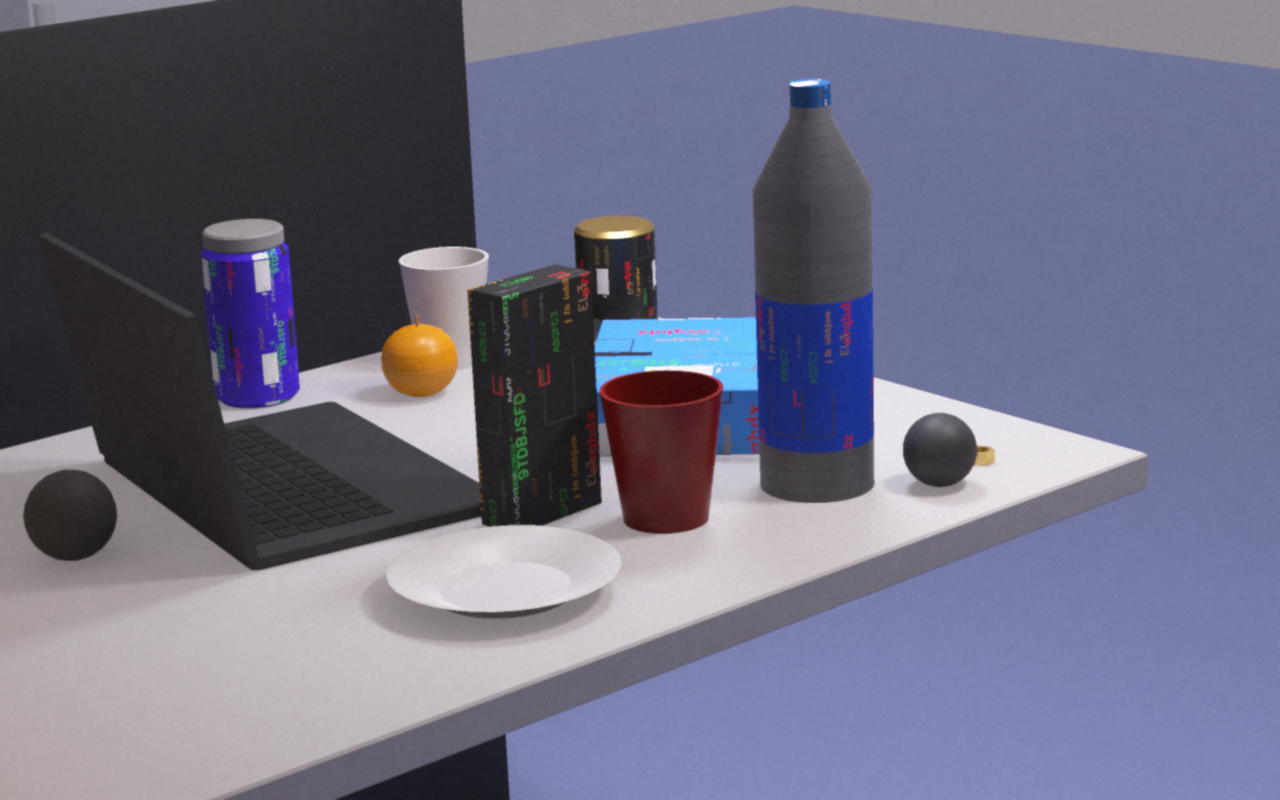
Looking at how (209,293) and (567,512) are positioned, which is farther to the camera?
(209,293)

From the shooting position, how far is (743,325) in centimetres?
215.0

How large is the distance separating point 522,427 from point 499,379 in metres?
0.041

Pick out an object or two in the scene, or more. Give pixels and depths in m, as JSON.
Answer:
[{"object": "jar", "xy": [250, 313], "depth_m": 2.128}, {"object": "laptop", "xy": [280, 457], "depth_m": 1.992}]

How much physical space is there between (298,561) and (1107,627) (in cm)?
167.6

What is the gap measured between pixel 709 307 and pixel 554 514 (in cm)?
294.2

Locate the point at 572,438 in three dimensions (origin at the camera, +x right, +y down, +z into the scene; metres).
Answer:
(-0.050, 0.029, 1.859)

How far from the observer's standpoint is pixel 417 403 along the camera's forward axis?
7.069ft

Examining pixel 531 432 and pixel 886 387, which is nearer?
pixel 531 432

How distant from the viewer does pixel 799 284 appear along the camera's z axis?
5.998ft

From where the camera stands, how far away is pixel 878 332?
180.17 inches

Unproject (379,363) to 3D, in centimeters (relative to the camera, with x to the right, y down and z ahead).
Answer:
(-23.7, -3.3, 227.5)

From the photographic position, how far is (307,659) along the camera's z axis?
163.2 centimetres

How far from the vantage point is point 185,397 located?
1774mm

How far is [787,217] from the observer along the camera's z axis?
5.959 ft

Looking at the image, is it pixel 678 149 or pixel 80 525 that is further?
pixel 678 149

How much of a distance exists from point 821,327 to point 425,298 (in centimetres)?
50.3

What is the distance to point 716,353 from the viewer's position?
81.59 inches
